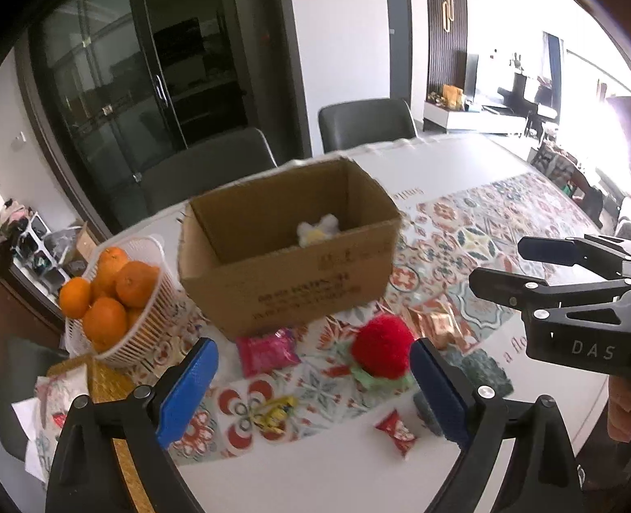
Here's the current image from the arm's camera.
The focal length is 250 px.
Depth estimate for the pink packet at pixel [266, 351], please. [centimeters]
29.2 centimetres.
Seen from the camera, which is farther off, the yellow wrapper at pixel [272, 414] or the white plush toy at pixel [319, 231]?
The white plush toy.
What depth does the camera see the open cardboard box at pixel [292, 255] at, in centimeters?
22.9 centimetres.
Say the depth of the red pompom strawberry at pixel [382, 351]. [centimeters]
24.4 centimetres.
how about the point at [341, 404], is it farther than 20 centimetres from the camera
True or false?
True.
